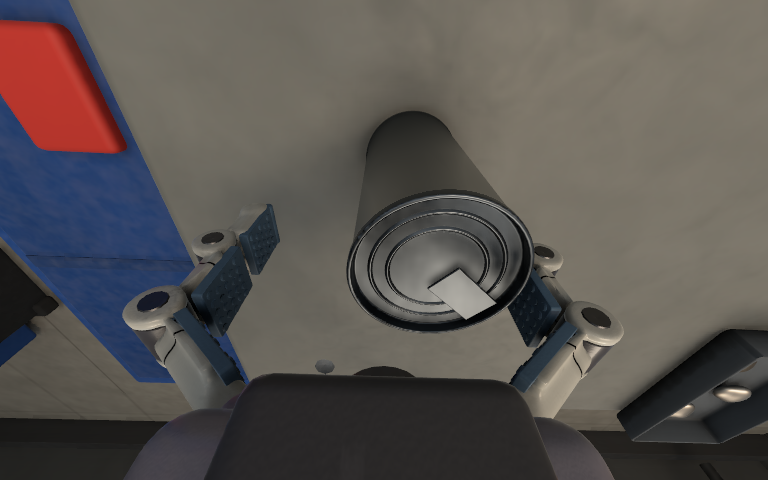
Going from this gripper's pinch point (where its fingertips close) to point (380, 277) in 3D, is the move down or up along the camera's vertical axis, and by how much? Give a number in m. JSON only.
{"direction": "down", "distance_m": 0.020}

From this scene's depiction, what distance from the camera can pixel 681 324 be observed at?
11.52 inches

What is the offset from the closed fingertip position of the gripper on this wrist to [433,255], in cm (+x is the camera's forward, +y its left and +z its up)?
(-5.1, -1.8, -1.2)

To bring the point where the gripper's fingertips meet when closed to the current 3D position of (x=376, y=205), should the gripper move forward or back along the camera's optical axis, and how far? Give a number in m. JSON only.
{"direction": "back", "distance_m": 0.054}

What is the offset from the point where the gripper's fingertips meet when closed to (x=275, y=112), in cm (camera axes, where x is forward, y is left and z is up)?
(3.1, 6.7, 7.4)

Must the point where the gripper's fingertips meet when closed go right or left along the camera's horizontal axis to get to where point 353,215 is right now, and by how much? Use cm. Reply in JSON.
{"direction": "left", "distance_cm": 2.3}

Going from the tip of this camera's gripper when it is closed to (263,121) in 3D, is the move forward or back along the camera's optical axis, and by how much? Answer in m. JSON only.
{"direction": "forward", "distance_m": 0.034}

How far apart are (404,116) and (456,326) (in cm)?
12.2

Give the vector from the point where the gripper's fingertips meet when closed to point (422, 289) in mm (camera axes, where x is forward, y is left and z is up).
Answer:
(-41, -16, -25)

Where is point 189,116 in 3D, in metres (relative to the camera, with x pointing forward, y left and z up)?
(0.172, 0.124, 0.079)

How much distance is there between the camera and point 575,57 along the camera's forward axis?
15.4 cm

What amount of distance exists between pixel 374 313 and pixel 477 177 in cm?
6.1

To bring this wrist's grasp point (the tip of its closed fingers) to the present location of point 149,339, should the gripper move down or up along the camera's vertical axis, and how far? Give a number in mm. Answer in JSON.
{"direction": "down", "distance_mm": 36}

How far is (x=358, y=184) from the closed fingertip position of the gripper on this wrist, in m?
0.07

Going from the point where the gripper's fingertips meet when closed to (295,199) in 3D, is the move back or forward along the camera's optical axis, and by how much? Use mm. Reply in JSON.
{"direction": "forward", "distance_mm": 66}

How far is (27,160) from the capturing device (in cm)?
71.7

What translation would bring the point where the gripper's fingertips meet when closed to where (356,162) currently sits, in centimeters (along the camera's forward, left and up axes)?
(4.9, 1.8, 4.8)

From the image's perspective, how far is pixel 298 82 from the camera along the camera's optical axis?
16.1 centimetres

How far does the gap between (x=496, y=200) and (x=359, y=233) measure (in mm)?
40

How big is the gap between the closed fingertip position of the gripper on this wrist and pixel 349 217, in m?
0.08
